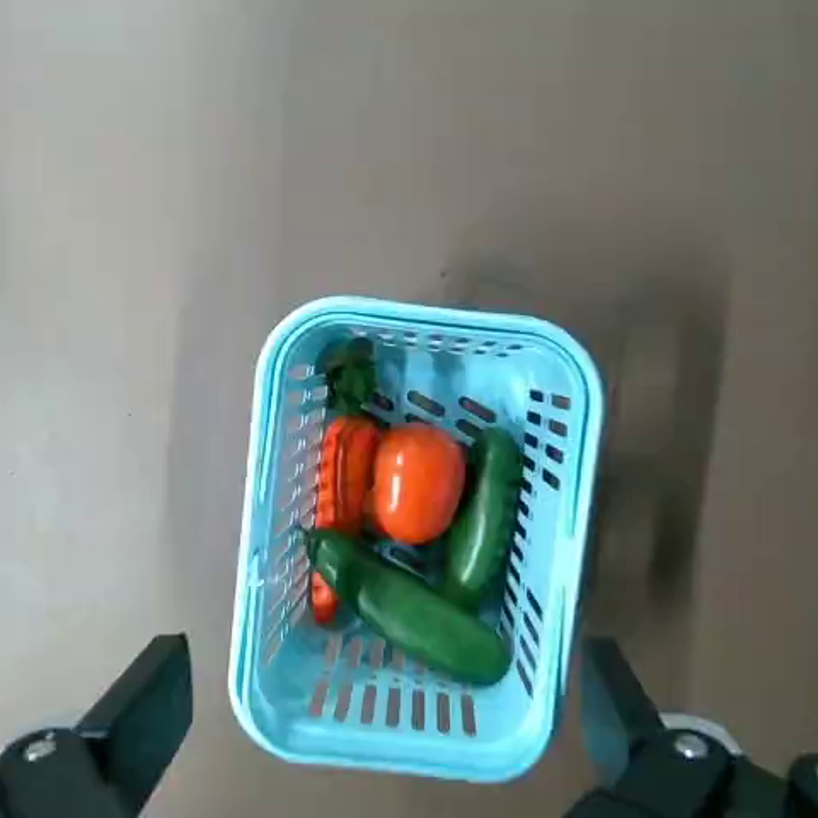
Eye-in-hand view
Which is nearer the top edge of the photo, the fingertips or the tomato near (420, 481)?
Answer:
the tomato near (420, 481)
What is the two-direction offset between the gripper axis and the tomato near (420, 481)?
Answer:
0.3 centimetres right, 2.9 centimetres down
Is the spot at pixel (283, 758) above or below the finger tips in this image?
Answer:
below
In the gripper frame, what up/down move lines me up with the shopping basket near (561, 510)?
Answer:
3.3 centimetres down
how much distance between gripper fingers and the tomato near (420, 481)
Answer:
30.6 centimetres
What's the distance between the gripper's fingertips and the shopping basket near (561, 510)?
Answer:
25.9 centimetres
